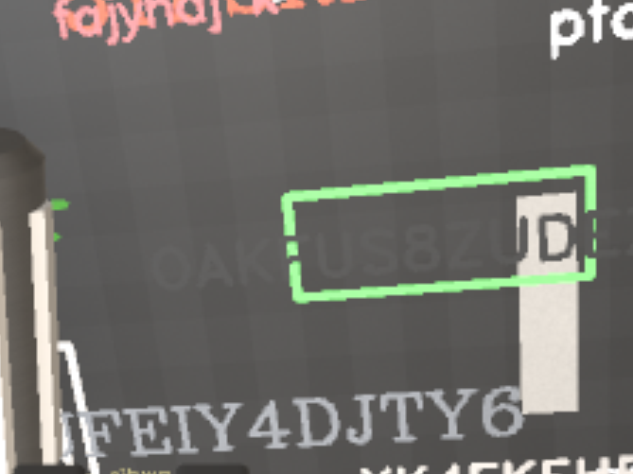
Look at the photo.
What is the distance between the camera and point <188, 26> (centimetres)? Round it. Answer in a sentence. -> In this image, the depth of point <188, 26> is roughly 18 cm.
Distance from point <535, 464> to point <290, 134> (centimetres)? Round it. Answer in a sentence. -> Measured in 3D, the distance from point <290, 134> to point <535, 464> is 8 cm.
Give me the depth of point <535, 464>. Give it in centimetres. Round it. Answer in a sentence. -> The range from the camera to point <535, 464> is 21 cm.
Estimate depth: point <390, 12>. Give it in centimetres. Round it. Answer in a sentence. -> The camera sees point <390, 12> at a depth of 18 cm.
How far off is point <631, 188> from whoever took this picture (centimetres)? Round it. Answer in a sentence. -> In camera coordinates, point <631, 188> has a depth of 19 cm.
